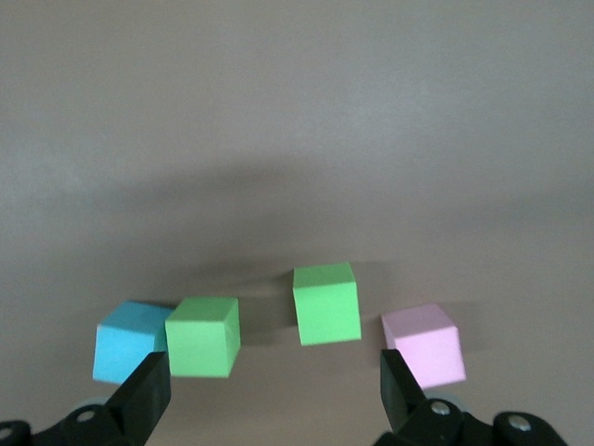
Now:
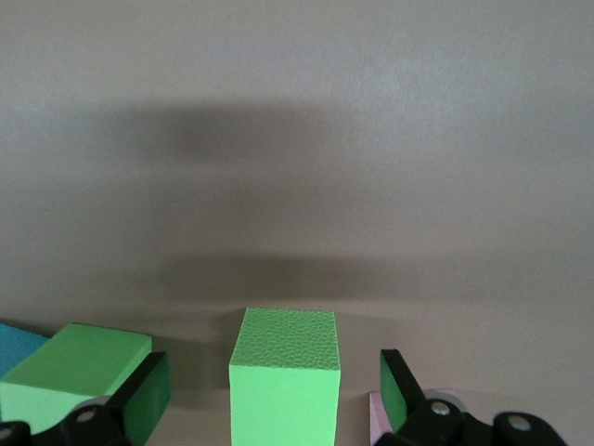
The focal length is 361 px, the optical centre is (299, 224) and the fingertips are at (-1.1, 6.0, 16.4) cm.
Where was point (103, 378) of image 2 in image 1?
[221, 313]
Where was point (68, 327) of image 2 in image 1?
[186, 299]
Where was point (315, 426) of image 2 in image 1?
[346, 321]
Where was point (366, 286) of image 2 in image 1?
[367, 243]
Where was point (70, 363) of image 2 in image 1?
[198, 311]
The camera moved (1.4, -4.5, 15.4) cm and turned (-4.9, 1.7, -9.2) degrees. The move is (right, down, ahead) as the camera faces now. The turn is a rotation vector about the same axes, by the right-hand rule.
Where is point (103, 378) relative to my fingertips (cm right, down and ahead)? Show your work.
In image 1: (221, 313)
Lens distortion: small
Without the rotation = (221, 313) rotated by (4.9, -1.7, 9.2) degrees = (200, 267)
Disparity in y = 267 - 378 = -111 px
Pixels from centre = 267 - 224 = 43 px
Depth = (focal length * move down - pixels from centre * move ahead) / disparity = (361 * (-4.5) - 43 * 15.4) / (-111) = (-1624.5 - 662.2) / (-111) = -2286.7 / (-111) = 20.6 cm
Right of the camera: about -11.4 cm
Down from the camera: about 8.9 cm
Offset = (right, down, depth) - fingertips = (-11.4, 8.9, 20.6) - (-1.1, 6.0, 16.4) = (-10.3, 2.9, 4.2) cm
Between the fingers? no
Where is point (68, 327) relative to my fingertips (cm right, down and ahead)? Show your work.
In image 1: (186, 299)
Lens distortion: small
Without the rotation = (186, 299) rotated by (4.9, -1.7, 9.2) degrees = (167, 248)
Disparity in x = 167 - 68 = 99 px
Pixels from centre = 167 - 299 = -132 px
Depth = (focal length * move right - pixels from centre * move ahead) / disparity = (361 * 1.4 - (-132) * 15.4) / 99 = (505.4 - (-2032.8)) / 99 = 2538.2 / 99 = 25.6 cm
Right of the camera: about -16.6 cm
Down from the camera: about 7.4 cm
Offset = (right, down, depth) - fingertips = (-16.6, 7.4, 25.6) - (-1.1, 6.0, 16.4) = (-15.5, 1.4, 9.2) cm
Between the fingers? no
